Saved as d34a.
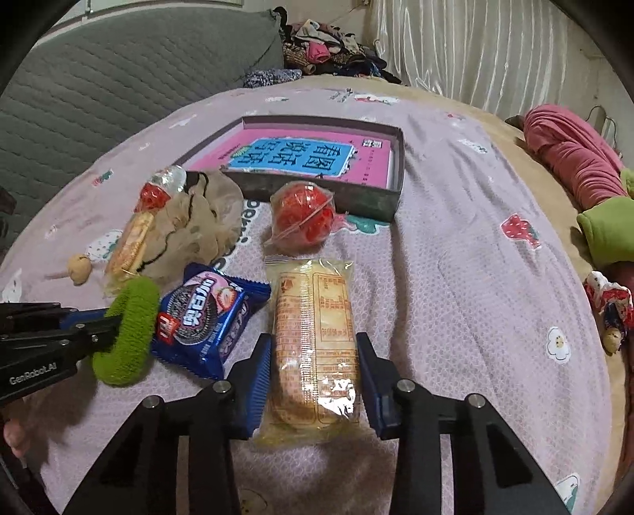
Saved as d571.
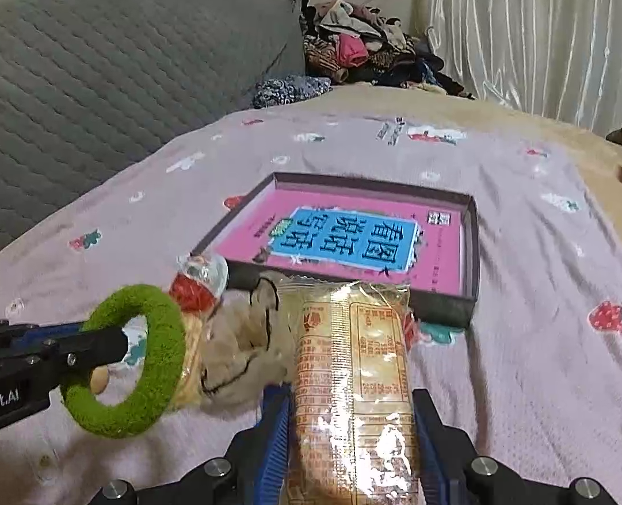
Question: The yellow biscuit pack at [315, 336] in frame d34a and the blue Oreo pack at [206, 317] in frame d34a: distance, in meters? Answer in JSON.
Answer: {"answer_m": 0.067}

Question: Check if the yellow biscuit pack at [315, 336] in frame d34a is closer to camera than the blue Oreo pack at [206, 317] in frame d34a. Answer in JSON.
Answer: {"answer": true}

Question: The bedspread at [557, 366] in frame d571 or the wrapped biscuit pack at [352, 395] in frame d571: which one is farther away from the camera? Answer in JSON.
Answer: {"answer": "bedspread"}

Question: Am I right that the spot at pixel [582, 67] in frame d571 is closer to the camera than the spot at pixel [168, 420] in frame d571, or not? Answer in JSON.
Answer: {"answer": false}

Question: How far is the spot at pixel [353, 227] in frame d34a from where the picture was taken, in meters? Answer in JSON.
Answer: {"answer_m": 0.223}

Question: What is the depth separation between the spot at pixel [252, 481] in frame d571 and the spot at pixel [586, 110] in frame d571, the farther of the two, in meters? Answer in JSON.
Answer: {"answer_m": 1.840}

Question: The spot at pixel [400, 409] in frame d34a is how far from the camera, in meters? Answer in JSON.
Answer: {"answer_m": 0.067}

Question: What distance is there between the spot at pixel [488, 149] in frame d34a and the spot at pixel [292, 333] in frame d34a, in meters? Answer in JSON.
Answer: {"answer_m": 0.591}

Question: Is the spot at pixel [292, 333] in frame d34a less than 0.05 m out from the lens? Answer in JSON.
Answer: {"answer": false}

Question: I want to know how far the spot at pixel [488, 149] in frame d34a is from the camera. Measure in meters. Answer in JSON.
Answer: {"answer_m": 0.394}

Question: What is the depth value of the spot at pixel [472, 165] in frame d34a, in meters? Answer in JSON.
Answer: {"answer_m": 0.323}

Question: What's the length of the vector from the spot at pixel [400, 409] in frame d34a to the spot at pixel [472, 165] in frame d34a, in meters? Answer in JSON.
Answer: {"answer_m": 0.425}

